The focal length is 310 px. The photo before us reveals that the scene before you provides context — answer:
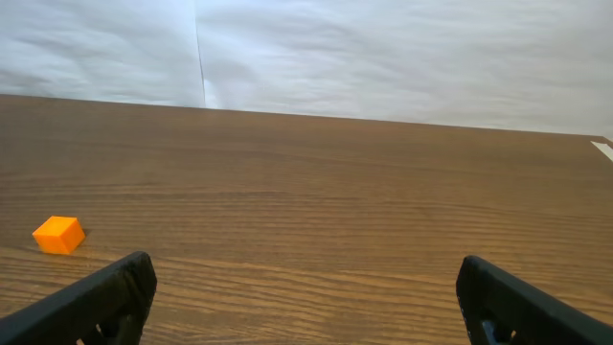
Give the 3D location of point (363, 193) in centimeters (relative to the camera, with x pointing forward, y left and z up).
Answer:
(42.8, -8.0, -2.4)

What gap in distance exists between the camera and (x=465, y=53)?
558 mm

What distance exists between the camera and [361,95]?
2.013ft

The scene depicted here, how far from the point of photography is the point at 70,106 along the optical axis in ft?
2.021

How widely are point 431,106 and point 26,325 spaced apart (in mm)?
657

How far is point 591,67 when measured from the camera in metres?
0.563

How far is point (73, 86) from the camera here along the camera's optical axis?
639mm

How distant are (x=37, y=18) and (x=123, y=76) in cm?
16.2

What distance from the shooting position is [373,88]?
60.5 cm

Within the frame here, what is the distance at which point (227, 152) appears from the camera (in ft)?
1.637

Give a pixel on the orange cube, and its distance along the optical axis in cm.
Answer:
(58, 235), 30.0 cm

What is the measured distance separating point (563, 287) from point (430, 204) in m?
0.156

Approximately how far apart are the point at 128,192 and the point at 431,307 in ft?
1.234

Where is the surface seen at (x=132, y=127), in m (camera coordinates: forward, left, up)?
(0.556, 0.307, 0.085)

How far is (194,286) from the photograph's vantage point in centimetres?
28.7

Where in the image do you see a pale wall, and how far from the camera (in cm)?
(383, 58), 57.1 cm

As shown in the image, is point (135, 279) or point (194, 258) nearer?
point (135, 279)

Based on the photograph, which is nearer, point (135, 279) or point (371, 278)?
point (135, 279)

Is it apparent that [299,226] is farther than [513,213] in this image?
No
